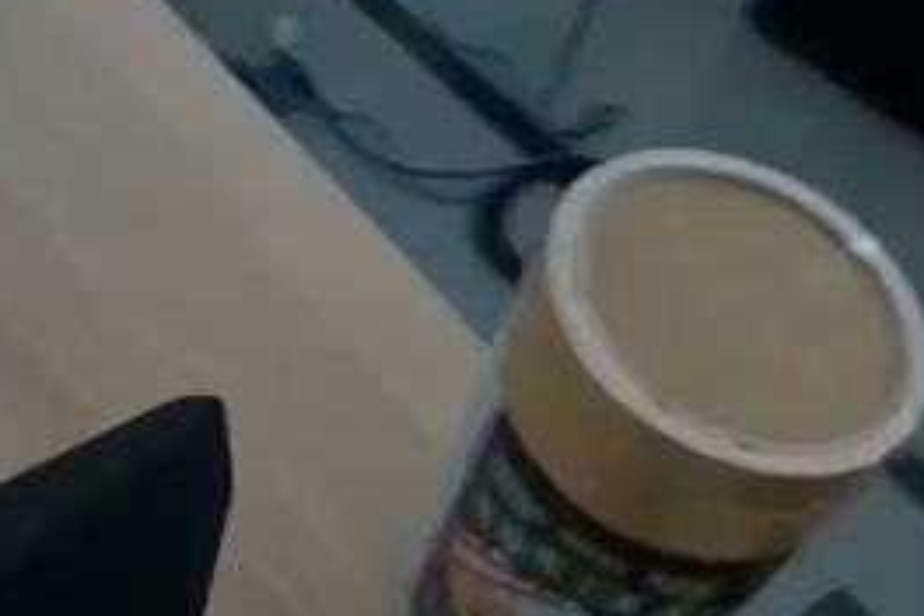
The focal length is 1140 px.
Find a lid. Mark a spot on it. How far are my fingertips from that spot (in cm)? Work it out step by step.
Where the fingertips would meet: pixel (643, 447), depth ~ 10.9 cm
Lid: pixel (736, 306), depth ~ 16.1 cm
Ahead = object depth - fingertip depth = 16.1 - 10.9 = 5.2 cm
Right of the fingertips ~ 1.8 cm
Down from the fingertips ~ -1.1 cm
Straight-line distance = sqrt(ahead**2 + right**2 + down**2) = sqrt(5.2**2 + 1.8**2 + (-1.1)**2) = 5.6 cm
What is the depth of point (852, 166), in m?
1.899
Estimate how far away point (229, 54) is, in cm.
166.3
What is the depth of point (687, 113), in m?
1.868
